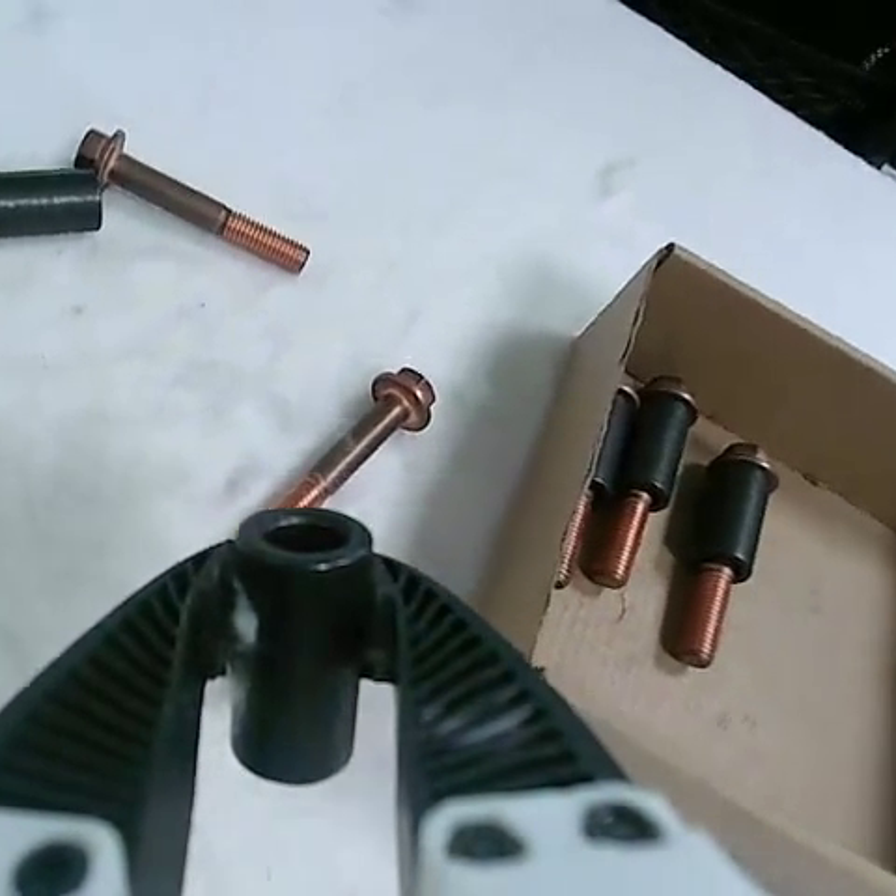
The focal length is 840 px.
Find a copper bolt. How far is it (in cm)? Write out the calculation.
Location: (101, 154)
Endpoints: (82, 138), (298, 271)
Span in the image = √((298 − 82)² + (271 − 138)²) = 254 px
Actual span ≈ 7.5 cm
Distance from the camera = focal length × actual span / span in the image = 840 × 7.5 / 254 = 24.8 cm
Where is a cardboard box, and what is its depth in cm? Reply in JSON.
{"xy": [803, 723], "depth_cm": 24.3}
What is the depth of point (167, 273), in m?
0.256
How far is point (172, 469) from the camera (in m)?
0.226
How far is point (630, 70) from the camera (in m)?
0.376
